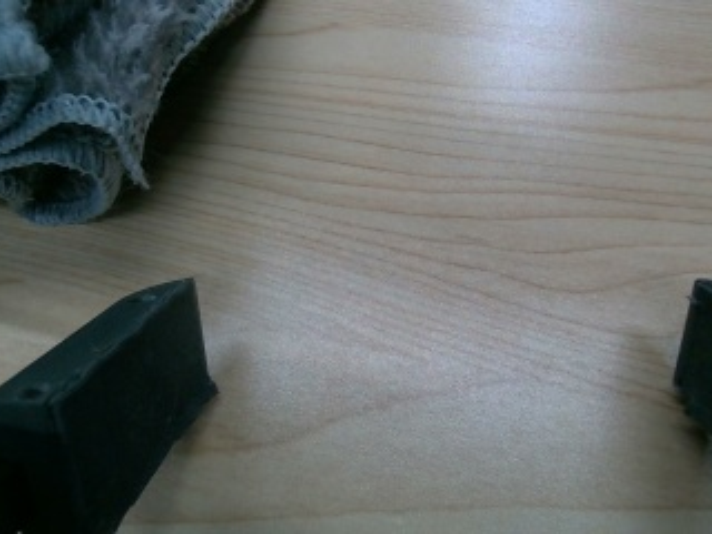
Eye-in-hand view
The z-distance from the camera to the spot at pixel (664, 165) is 11.4 centimeters.
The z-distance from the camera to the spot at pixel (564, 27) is 13.9 centimeters.
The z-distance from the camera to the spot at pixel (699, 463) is 8.4 centimeters.
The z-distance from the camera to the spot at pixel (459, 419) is 9.1 centimeters.
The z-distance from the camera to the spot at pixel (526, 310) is 10.1 centimeters.
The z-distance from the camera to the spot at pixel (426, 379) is 9.6 centimeters.
